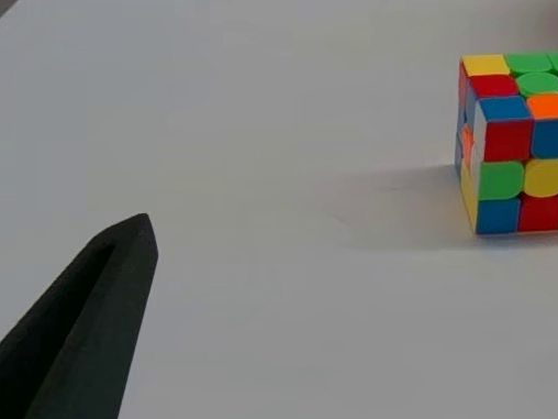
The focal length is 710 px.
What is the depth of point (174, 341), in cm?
26.0
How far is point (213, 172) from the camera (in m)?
0.343
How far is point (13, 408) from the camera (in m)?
0.083
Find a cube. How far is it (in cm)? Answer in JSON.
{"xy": [540, 119], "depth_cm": 26.4}
